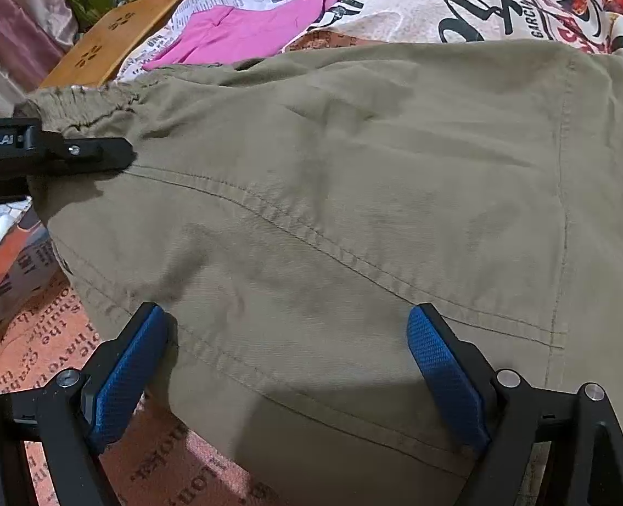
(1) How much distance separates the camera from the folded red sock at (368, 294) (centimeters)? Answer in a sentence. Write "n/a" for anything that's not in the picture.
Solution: n/a
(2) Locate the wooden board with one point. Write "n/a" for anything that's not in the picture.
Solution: (117, 38)
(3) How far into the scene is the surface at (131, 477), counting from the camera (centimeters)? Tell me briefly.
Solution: About 9cm from the camera.
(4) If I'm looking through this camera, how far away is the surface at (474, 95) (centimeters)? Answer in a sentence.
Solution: The camera is 18cm from the surface at (474, 95).
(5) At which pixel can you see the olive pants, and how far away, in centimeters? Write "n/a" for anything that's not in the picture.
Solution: (347, 208), 13cm
